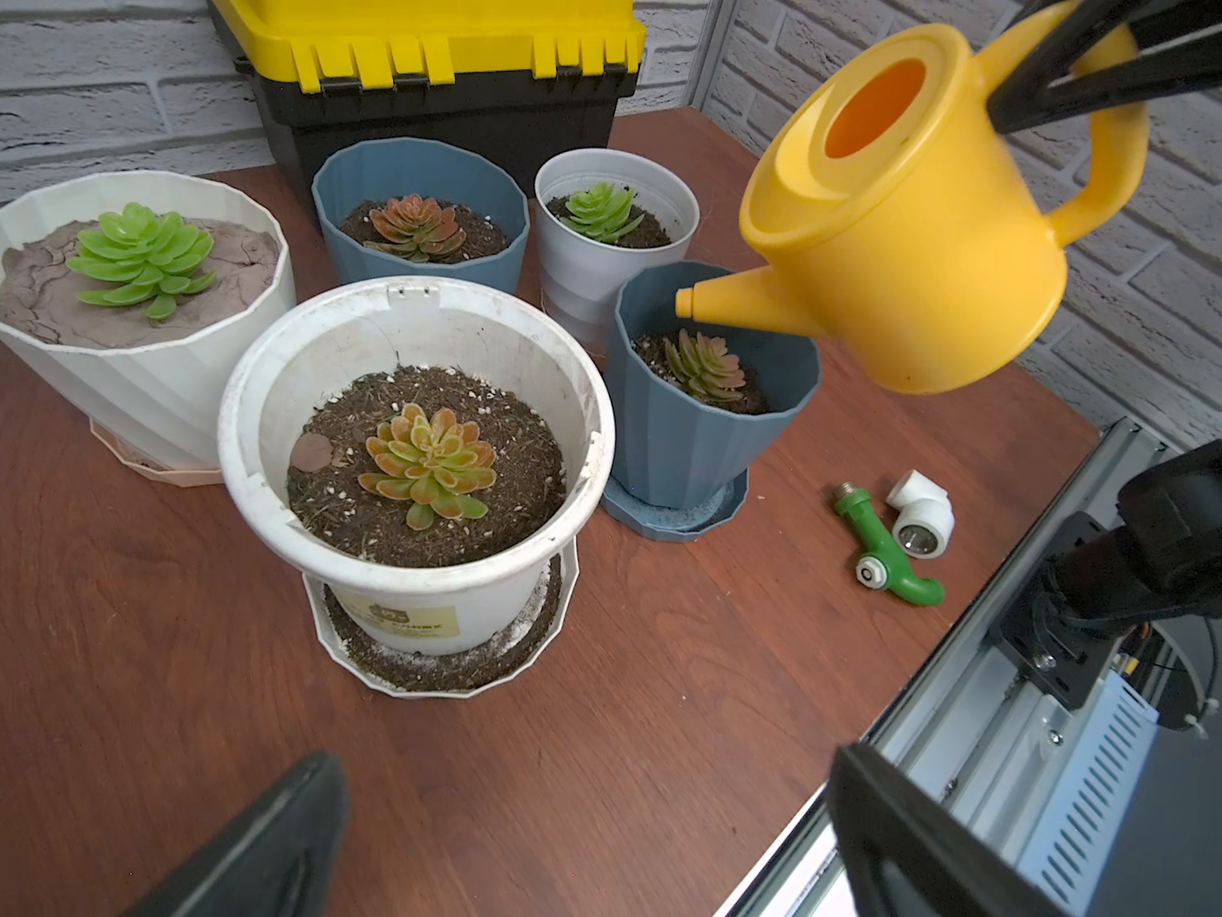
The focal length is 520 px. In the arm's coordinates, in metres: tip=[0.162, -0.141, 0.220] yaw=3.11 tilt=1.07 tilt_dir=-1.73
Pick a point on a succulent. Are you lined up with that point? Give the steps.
Succulent: at (431, 456)
Spot straight below the gripper: (499, 816)
Error right in the image: about -0.053 m
Error up in the image: about 0.130 m
Image right, in the arm's axes = (cos(yaw), sin(yaw)) = (cos(3.11), sin(3.11)) = (-1.000, 0.032)
Image up, in the arm's axes = (-sin(yaw), cos(yaw)) = (-0.032, -1.000)
Move = error right * image right + error up * image up = -0.053 * (-1.000, 0.032) + 0.130 * (-0.032, -1.000) = (0.049, -0.132) m
Target = tip + move = (0.162, -0.141) + (0.049, -0.132) = (0.211, -0.273) m
Distance to move = sqrt(0.049^2 + (-0.132)^2) = 0.141 m
Lined up (within 0.02 m)? 0.141 >= 0.02, so no
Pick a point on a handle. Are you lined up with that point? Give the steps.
Handle: at (1119, 125)
Spot straight below the gripper: (499, 816)
Error right in the image: about 0.184 m
Error up in the image: about 0.192 m
Image right, in the arm's axes = (cos(yaw), sin(yaw)) = (cos(3.11), sin(3.11)) = (-1.000, 0.032)
Image up, in the arm's axes = (-sin(yaw), cos(yaw)) = (-0.032, -1.000)
Move = error right * image right + error up * image up = 0.184 * (-1.000, 0.032) + 0.192 * (-0.032, -1.000) = (-0.190, -0.186) m
Target = tip + move = (0.162, -0.141) + (-0.190, -0.186) = (-0.028, -0.327) m
Distance to move = sqrt((-0.190)^2 + (-0.186)^2) = 0.266 m
Lined up (within 0.02 m)? 0.266 >= 0.02, so no
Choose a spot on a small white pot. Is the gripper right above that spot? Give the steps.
Small white pot: at (386, 322)
Spot straight below the gripper: (499, 816)
Error right in the image: about -0.088 m
Error up in the image: about 0.202 m
Image right, in the arm's axes = (cos(yaw), sin(yaw)) = (cos(3.11), sin(3.11)) = (-1.000, 0.032)
Image up, in the arm's axes = (-sin(yaw), cos(yaw)) = (-0.032, -1.000)
Move = error right * image right + error up * image up = -0.088 * (-1.000, 0.032) + 0.202 * (-0.032, -1.000) = (0.082, -0.205) m
Target = tip + move = (0.162, -0.141) + (0.082, -0.205) = (0.244, -0.346) m
Distance to move = sqrt(0.082^2 + (-0.205)^2) = 0.221 m
Lined up (within 0.02 m)? 0.221 >= 0.02, so no
